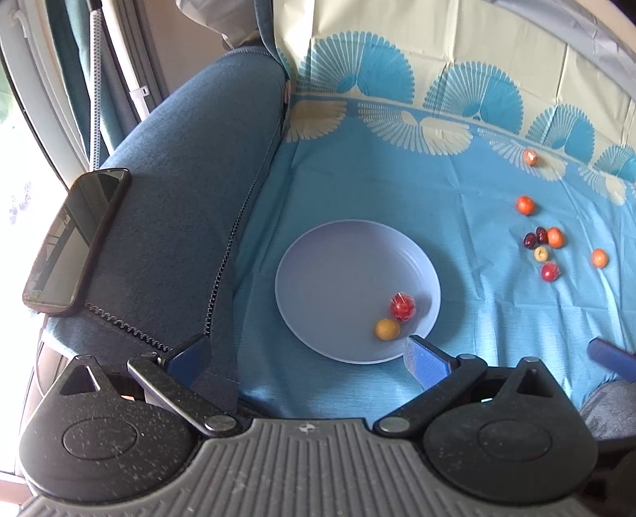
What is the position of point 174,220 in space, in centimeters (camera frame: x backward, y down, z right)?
(-26.1, -4.4, -13.0)

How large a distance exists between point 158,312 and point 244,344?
4.21 inches

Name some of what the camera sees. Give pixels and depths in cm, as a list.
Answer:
- lavender plate [330,278]: 35.8 cm
- blue sofa armrest [191,191]: 28.7 cm
- small yellow-orange fruit [386,329]: 30.4 cm
- black smartphone [76,243]: 19.7 cm

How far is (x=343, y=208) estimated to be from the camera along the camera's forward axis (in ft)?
1.421

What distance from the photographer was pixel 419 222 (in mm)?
424

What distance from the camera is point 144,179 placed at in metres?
0.257

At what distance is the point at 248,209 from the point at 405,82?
451 millimetres

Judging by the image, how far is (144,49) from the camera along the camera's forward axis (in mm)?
608

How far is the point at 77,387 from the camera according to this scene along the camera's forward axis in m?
0.070

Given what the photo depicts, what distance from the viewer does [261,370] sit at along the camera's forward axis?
0.949 feet

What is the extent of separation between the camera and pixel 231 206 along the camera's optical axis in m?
0.355

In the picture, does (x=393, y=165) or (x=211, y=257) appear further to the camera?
(x=393, y=165)

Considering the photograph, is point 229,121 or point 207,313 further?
point 229,121

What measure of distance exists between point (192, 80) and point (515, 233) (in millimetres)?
619

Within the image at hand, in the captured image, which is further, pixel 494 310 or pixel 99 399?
pixel 494 310

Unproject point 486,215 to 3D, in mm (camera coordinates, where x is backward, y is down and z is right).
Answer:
(-429, -84, 297)

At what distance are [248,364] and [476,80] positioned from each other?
0.706 meters

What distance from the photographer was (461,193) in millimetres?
459
